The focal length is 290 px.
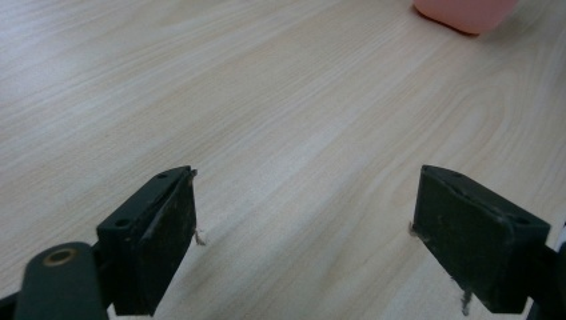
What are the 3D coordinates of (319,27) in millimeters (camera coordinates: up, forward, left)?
(94, 204, -26)

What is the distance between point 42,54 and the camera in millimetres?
159

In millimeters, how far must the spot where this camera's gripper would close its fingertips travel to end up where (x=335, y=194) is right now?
29

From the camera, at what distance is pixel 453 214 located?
73 mm

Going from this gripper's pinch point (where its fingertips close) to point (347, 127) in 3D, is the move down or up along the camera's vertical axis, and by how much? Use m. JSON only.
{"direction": "up", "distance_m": 0.026}

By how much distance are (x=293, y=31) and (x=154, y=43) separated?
0.090m

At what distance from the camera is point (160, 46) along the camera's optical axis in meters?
0.175

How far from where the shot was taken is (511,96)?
19.1 cm

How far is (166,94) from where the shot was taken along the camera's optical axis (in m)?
0.156

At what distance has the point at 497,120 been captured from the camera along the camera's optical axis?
0.177 m

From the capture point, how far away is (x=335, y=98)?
170 mm

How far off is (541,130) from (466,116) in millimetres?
48

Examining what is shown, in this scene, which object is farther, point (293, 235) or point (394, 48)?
point (394, 48)

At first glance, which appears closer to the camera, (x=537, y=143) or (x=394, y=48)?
(x=537, y=143)

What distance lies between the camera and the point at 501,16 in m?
0.203

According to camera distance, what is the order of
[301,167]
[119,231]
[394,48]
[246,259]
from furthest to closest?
[394,48] > [301,167] > [246,259] > [119,231]

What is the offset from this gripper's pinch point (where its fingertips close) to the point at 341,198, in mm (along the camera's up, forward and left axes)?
(-10, 23, -18)

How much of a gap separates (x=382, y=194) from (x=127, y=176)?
0.118 m

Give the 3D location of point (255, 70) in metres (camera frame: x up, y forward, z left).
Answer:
(0.054, 0.174, 0.017)

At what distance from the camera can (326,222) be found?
0.425 ft

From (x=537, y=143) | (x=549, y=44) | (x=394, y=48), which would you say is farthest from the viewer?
(x=549, y=44)

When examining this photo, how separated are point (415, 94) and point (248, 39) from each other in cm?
11.2

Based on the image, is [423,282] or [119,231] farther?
[423,282]

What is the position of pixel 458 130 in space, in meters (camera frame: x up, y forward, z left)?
(0.018, 0.169, -0.103)

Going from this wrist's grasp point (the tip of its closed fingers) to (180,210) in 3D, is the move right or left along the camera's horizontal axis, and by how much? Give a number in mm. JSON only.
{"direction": "left", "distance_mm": 39}

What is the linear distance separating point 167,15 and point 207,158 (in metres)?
0.115
